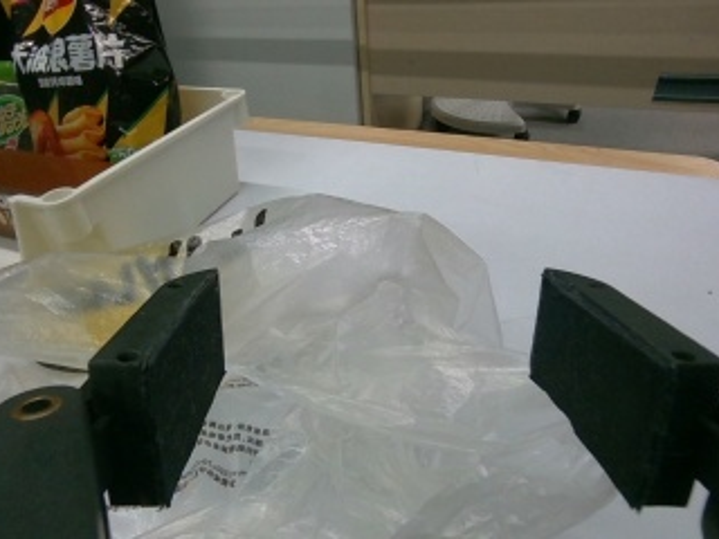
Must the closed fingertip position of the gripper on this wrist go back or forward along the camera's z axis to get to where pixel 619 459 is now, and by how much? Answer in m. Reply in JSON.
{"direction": "back", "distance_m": 0.036}

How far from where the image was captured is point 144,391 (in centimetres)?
6.5

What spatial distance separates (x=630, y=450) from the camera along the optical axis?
0.245 ft

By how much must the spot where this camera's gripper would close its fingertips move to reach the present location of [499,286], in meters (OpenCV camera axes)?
(0.079, 0.003, 0.180)

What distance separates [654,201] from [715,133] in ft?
6.137

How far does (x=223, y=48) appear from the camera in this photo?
5.250ft

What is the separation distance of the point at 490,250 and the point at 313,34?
1.361m

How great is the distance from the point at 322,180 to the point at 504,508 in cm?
30.3

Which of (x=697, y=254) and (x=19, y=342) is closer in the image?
(x=19, y=342)

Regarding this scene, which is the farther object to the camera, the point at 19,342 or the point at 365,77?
the point at 365,77

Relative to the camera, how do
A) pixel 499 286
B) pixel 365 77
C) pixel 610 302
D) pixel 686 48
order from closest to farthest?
pixel 610 302, pixel 499 286, pixel 686 48, pixel 365 77

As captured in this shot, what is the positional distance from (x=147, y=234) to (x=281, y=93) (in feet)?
4.681

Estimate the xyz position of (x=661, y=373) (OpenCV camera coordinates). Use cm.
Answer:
(4.1, 1.4, 6.8)

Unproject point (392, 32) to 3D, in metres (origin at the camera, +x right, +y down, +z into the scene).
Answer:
(0.093, -0.690, 1.419)

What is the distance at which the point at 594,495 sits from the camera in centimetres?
18.2

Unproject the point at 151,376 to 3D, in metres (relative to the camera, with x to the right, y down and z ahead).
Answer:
(-0.029, 0.015, 0.066)

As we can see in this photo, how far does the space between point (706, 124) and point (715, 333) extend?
206.3 cm

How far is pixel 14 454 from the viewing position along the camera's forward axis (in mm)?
52

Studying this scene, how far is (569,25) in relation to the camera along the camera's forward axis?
124.0cm

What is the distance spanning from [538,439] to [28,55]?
41.8 cm

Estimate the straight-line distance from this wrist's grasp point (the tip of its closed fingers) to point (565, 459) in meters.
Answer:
0.128

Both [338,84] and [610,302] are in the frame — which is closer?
[610,302]

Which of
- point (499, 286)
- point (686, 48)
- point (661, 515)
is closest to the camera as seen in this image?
point (661, 515)

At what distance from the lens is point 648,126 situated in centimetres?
190.0

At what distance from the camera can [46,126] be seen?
1.178ft

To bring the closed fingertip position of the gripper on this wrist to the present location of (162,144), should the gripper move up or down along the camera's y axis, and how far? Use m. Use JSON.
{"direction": "up", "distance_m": 0.087}

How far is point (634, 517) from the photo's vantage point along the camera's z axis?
0.184 meters
